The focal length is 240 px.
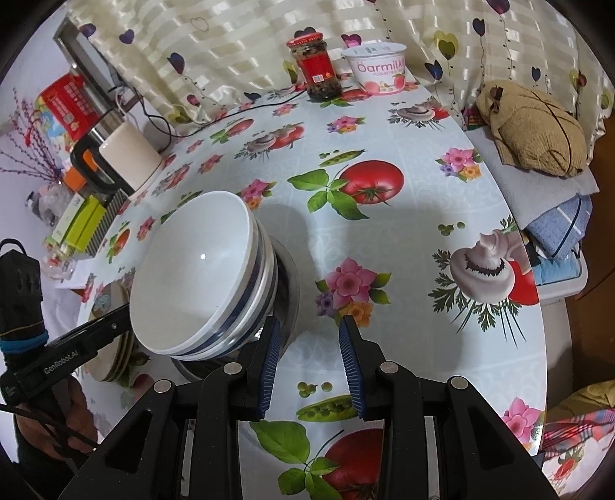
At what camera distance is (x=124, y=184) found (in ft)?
1.42

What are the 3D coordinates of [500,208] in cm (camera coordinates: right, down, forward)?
(17.1, -4.7, 15.3)

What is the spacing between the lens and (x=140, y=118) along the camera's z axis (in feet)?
1.65

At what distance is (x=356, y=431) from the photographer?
0.411 ft

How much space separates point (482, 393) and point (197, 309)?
207 mm

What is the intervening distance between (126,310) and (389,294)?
0.21 metres

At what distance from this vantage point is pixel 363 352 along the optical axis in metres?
0.09

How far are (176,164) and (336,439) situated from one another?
589mm

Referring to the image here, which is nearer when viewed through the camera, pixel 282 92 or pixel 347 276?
pixel 347 276

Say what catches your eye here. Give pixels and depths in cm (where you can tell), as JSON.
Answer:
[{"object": "steel bowl", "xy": [288, 289]}, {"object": "yoghurt tub", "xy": [379, 67], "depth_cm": 26.8}, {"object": "kettle", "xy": [123, 157], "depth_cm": 39.3}, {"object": "red-lidded jar", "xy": [315, 65], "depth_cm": 29.6}]

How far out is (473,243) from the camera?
0.512 ft

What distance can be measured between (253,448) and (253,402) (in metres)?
0.13

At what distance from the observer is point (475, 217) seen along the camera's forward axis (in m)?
0.16

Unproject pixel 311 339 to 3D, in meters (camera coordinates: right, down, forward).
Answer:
(0.003, 0.058, 0.169)

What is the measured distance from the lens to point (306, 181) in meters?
0.26

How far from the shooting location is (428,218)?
0.18 meters

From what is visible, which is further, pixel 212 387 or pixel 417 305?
pixel 417 305

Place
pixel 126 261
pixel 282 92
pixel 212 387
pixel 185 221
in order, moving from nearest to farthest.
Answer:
pixel 212 387 → pixel 185 221 → pixel 126 261 → pixel 282 92
